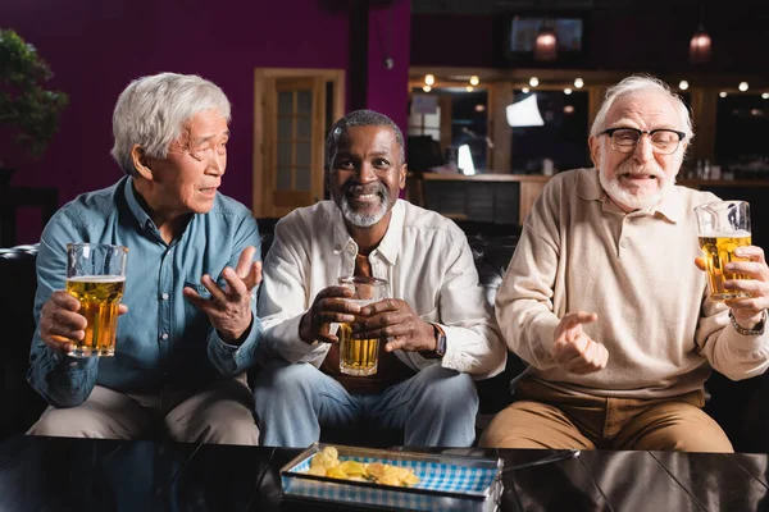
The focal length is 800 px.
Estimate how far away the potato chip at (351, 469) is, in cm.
130.3
